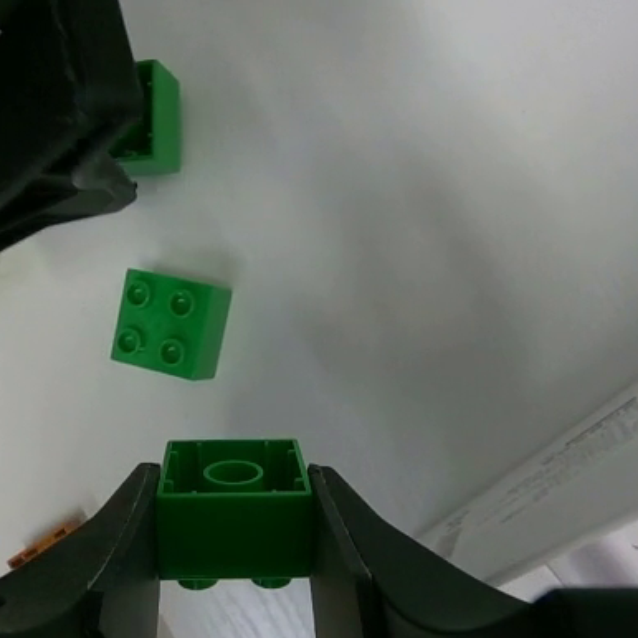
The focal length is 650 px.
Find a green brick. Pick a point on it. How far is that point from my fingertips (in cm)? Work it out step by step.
Where the fingertips would meet: pixel (236, 479), depth ≈ 14.9 cm
Green brick: pixel (172, 318), depth ≈ 21.2 cm
Ahead = object depth − fingertip depth = 21.2 − 14.9 = 6.3 cm
Right of the fingertips ≈ -2.2 cm
Down from the fingertips ≈ -4.3 cm
Distance = √(ahead² + right² + down²) = √(6.3² + (-2.2)² + (-4.3)²) = 7.9 cm
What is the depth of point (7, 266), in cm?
25.3
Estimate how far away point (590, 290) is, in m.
0.191
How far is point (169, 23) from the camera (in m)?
0.227
